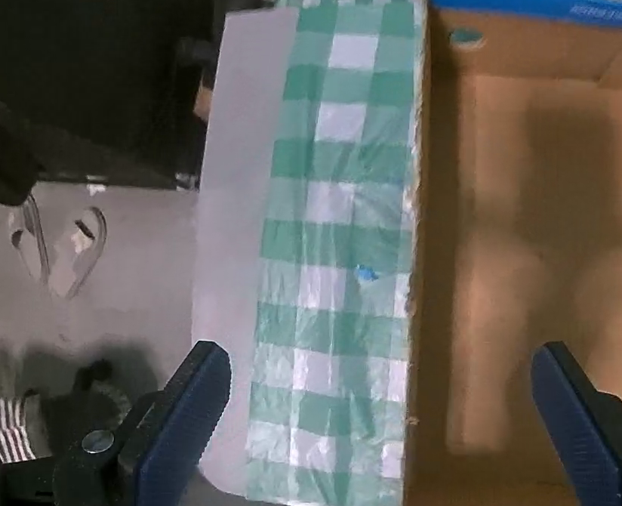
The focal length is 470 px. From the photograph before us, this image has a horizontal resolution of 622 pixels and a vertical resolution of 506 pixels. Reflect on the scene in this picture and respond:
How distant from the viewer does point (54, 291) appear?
122.1cm

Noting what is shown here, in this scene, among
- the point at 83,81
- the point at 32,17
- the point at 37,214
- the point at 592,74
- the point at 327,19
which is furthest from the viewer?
the point at 37,214

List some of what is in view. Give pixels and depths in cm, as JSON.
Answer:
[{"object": "empty blue cardboard box", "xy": [593, 241], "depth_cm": 27.7}, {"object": "green checked tablecloth", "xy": [321, 181], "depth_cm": 32.6}]

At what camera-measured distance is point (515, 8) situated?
0.692 feet

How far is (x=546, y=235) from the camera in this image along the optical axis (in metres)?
0.286

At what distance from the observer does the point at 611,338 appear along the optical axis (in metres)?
0.269

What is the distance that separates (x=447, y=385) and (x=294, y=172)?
0.185 meters

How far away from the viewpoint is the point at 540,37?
235 millimetres

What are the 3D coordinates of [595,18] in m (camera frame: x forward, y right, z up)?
(0.197, 0.155, 0.131)

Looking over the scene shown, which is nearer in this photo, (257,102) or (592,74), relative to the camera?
(592,74)

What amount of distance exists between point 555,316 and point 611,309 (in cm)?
4.3

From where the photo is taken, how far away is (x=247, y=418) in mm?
329

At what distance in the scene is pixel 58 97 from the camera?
58.3 cm

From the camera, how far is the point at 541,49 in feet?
0.820

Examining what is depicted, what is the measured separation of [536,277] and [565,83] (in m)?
0.147

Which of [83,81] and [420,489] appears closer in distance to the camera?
[420,489]

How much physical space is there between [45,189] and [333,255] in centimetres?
129.1

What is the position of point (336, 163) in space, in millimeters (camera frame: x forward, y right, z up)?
(325, 18, 64)
